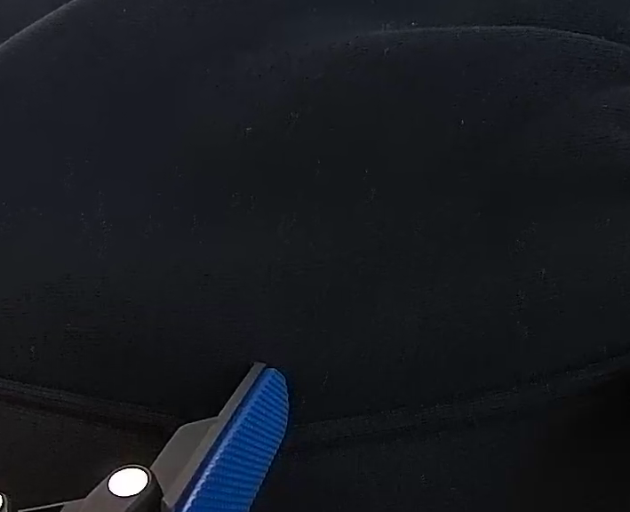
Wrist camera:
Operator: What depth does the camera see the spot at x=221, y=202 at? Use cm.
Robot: 13.7cm
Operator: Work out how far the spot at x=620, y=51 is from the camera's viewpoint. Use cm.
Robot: 13.2cm
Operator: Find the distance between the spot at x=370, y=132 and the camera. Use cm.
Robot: 13.2cm
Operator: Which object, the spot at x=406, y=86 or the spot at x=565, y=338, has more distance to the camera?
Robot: the spot at x=406, y=86
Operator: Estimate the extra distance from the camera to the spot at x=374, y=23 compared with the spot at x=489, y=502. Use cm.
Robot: 4.3cm
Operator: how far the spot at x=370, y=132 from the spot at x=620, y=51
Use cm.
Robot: 7.8cm
